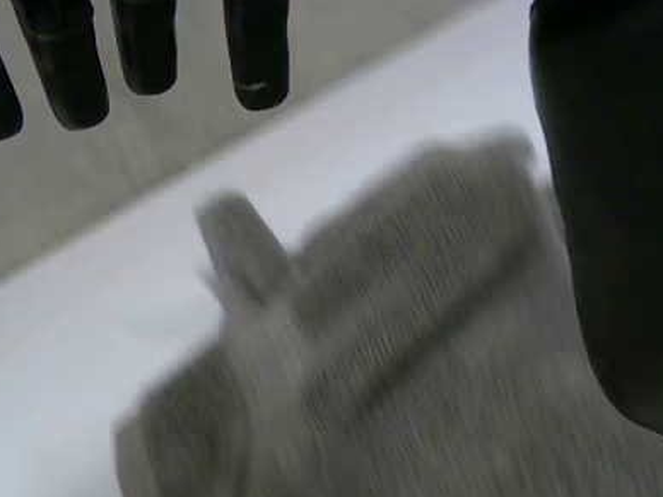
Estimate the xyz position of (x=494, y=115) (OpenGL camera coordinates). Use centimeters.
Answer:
(14.6, 11.9, -63.3)

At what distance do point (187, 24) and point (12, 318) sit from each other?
338 millimetres

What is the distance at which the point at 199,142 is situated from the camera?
28.28 inches

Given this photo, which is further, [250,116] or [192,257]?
[250,116]

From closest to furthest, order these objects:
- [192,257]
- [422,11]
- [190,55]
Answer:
[192,257] < [190,55] < [422,11]

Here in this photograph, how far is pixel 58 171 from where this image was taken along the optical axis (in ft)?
2.08

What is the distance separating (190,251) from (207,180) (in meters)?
0.13

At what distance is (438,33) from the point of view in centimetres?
86.6

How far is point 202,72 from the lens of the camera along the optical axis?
2.315ft

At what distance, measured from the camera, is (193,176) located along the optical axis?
0.70 m

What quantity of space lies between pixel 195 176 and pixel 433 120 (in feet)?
0.80

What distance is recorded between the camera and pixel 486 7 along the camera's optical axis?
89.7 cm

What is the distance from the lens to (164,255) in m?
0.58

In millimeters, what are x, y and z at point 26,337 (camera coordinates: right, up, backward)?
(-254, -74, -536)

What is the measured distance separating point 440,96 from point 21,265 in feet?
1.46

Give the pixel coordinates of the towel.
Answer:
(443,485)

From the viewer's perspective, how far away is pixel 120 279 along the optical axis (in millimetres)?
566
